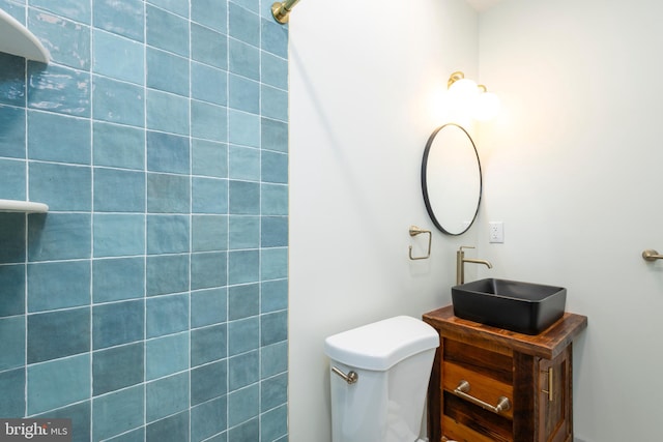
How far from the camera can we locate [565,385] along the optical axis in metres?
1.45

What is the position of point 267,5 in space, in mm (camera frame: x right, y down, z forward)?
(-199, -671, 984)

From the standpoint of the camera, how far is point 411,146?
4.91ft

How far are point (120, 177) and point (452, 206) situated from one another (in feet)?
4.85

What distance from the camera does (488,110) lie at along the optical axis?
1.71 m

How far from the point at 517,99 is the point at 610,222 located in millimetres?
782

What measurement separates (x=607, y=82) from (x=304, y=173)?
1508 mm

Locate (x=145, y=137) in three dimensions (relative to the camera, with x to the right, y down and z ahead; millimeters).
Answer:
(-452, -204, 768)

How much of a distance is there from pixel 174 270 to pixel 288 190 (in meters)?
0.42

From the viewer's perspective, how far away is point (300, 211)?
3.55 feet

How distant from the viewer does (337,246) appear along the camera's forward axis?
119cm

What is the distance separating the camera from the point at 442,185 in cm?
164

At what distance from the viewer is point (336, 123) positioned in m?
1.19

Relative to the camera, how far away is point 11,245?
2.05 ft

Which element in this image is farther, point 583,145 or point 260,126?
point 583,145

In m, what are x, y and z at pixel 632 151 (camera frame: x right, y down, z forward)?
(1.34, -0.31, 1.41)

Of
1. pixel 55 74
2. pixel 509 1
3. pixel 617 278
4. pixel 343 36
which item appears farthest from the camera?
pixel 509 1

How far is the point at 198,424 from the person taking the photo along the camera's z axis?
2.80 ft

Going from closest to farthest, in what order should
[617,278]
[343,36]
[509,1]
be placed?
[343,36]
[617,278]
[509,1]

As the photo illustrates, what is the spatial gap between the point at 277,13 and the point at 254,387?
1162 millimetres

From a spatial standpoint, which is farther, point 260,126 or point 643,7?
point 643,7

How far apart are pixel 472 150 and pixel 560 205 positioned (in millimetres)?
531
